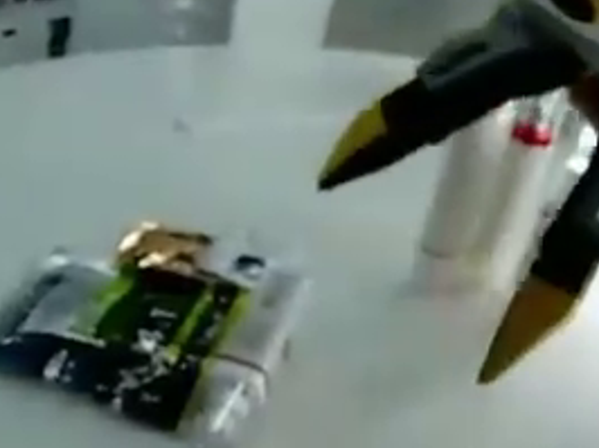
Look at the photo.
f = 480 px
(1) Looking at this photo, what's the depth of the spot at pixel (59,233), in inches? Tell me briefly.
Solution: I'd say 13.8in.
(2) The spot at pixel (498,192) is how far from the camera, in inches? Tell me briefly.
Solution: About 12.9in from the camera.
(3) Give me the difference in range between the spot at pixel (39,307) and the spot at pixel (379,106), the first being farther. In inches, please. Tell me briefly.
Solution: Approximately 2.2in.
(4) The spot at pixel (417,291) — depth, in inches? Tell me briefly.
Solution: Somewhere near 13.2in.
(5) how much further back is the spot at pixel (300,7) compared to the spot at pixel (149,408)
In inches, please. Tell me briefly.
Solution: 99.9in.
